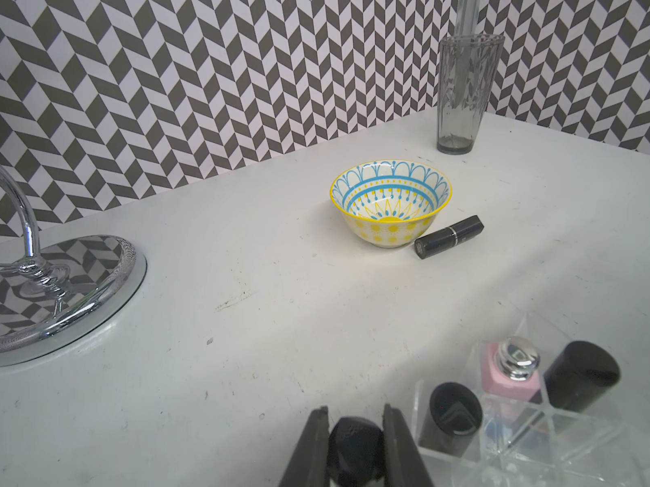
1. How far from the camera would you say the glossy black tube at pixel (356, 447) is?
About 7 centimeters from the camera.
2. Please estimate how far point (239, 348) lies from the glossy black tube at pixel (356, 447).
The distance is about 17 centimeters.
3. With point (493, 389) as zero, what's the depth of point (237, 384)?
8 centimeters behind.
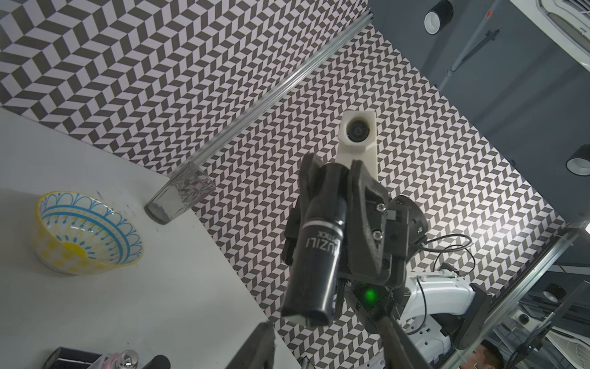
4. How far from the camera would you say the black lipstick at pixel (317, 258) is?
About 9 centimeters from the camera.
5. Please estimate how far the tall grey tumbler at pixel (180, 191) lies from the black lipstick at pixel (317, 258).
The distance is about 55 centimeters.
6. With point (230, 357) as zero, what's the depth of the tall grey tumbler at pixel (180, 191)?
14 centimeters behind.
